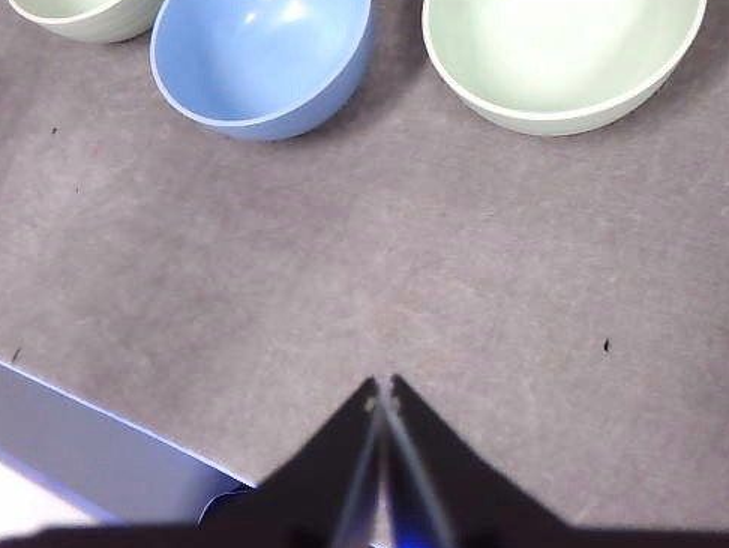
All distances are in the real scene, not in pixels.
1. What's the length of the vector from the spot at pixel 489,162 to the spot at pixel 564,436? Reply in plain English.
The straight-line distance between the spot at pixel 489,162 and the spot at pixel 564,436 is 153 mm.
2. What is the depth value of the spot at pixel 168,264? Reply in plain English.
As far as I can tell, the spot at pixel 168,264 is 418 mm from the camera.
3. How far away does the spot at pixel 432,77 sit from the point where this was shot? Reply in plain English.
As far as I can tell, the spot at pixel 432,77 is 407 mm from the camera.
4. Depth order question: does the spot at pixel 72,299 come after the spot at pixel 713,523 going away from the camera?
Yes.
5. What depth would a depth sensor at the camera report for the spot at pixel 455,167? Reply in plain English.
The spot at pixel 455,167 lies at roughly 383 mm from the camera.
